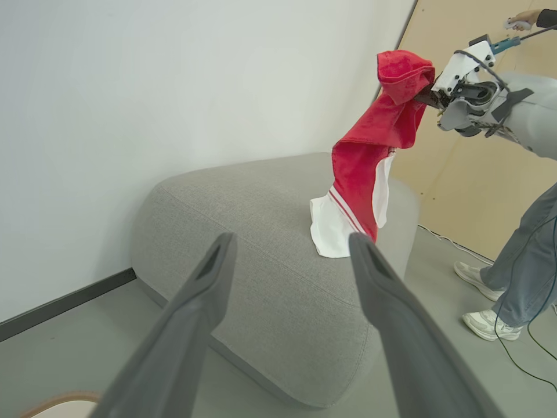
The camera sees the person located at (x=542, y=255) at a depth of 0.854 meters.
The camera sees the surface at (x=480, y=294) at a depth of 1.213 meters.
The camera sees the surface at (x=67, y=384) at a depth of 0.527 meters.
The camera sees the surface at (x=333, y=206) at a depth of 0.530 meters.
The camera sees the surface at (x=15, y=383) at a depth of 0.499 meters.
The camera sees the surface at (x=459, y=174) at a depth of 1.541 meters.
